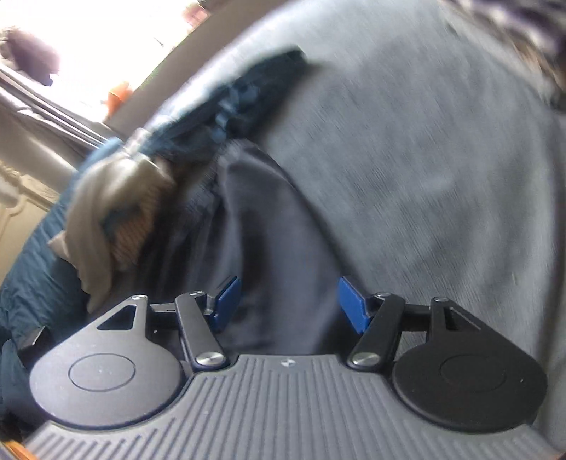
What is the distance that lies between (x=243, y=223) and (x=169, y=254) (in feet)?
0.578

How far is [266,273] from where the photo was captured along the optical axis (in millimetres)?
274

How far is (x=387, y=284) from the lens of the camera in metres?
0.219

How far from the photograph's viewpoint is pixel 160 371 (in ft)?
0.158

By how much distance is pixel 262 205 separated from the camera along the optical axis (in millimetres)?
303

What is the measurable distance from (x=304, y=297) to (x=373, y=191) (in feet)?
0.414

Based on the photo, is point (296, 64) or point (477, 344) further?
point (296, 64)

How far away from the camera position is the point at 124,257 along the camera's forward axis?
475 millimetres

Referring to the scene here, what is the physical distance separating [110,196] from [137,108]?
1447 mm

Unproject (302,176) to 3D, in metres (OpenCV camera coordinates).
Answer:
(0.014, -0.063, 0.327)

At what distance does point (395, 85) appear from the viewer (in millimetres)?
297

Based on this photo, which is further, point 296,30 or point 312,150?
point 296,30

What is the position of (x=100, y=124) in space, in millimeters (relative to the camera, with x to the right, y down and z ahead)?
(-1295, -696, 1373)

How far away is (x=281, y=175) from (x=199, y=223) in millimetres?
144

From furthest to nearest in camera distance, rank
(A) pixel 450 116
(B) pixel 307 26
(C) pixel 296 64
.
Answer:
(B) pixel 307 26
(C) pixel 296 64
(A) pixel 450 116

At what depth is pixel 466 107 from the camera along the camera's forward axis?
227mm

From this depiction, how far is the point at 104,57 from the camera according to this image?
140.3 cm

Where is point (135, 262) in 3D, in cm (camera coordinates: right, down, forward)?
(-32.3, 7.4, 48.2)

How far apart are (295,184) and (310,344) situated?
19.0 cm

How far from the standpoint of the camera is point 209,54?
1357mm

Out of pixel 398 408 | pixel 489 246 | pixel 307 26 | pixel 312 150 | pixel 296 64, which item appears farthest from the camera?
pixel 307 26

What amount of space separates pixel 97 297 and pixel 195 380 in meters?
0.726

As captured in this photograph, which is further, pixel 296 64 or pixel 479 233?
pixel 296 64
